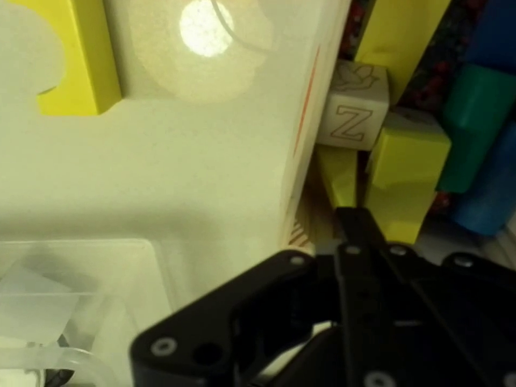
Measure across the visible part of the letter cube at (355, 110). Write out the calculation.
Real size ≈ 4.0 cm
Edge pixels: (347, 148), (367, 64)
Size in the image = sqrt((367 - 347)^2 + (148 - 64)^2) = 86 px
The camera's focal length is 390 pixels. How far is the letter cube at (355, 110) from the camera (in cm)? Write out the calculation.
Distance = focal length * real size / size in the image = 390 * 4.0 / 86 = 18.1 cm
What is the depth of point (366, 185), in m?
0.182
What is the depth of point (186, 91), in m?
0.215
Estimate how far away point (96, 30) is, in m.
0.187
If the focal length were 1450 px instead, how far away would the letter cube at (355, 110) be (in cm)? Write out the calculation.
Distance = focal length * real size / size in the image = 1450 * 4.0 / 86 = 67.4 cm
